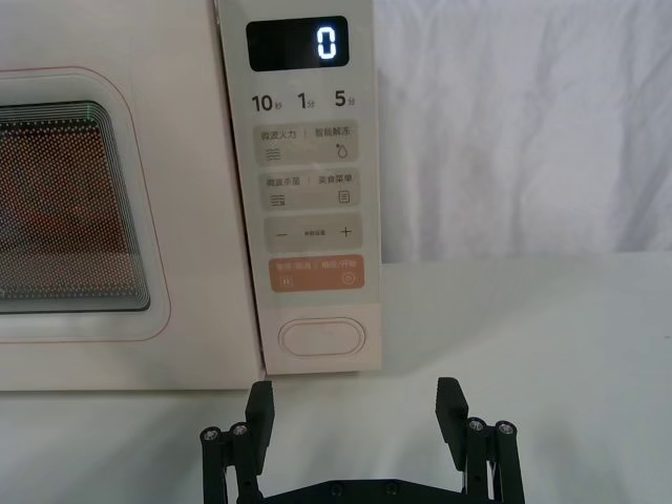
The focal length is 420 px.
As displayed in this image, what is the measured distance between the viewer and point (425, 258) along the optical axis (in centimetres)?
58.1

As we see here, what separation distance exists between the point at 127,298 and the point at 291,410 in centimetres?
12.9

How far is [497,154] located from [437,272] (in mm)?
184

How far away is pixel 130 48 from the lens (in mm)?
213

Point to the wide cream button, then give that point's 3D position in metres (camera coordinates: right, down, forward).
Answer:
(322, 338), at (-0.008, 0.055, 0.273)

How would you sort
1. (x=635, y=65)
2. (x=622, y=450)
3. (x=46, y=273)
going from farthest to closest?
(x=635, y=65)
(x=46, y=273)
(x=622, y=450)

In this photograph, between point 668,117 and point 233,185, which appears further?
point 668,117

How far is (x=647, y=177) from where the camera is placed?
0.52 m

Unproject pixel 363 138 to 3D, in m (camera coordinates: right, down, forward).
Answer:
(0.016, -0.064, 0.228)

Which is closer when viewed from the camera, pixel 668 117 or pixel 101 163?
pixel 101 163

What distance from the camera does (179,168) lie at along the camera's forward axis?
9.26 inches

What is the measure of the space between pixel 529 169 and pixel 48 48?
1.671 feet

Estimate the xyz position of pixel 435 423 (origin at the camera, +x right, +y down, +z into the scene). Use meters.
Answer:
(0.062, 0.105, 0.255)

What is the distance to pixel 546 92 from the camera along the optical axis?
1.620ft

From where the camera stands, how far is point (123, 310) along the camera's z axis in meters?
0.27

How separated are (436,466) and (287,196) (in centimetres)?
17.2

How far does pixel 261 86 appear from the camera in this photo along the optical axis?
0.717 ft

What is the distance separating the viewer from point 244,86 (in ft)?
0.72
